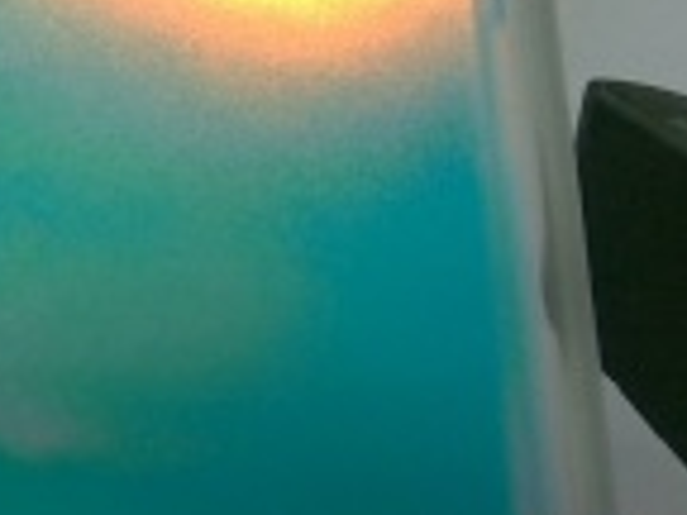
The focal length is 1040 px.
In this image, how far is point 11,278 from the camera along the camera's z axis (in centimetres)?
8.2

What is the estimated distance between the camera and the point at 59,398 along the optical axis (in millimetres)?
82

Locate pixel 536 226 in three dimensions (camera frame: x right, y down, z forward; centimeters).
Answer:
(1.5, -0.3, 9.2)

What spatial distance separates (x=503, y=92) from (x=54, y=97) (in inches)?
1.53

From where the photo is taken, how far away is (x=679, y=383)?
0.092 m

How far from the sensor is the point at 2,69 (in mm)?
85

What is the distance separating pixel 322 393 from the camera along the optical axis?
8.6cm

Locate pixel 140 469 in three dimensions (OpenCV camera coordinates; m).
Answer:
(-0.016, 0.017, 0.082)

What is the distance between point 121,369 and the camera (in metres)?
0.083

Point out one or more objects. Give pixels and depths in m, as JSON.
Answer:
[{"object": "case", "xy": [159, 383], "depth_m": 0.084}]

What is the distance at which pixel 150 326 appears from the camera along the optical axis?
84 millimetres

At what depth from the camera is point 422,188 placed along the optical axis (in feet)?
0.301

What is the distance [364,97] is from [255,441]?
0.031 meters

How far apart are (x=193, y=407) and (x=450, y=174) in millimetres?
30

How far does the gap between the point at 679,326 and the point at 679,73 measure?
0.370ft
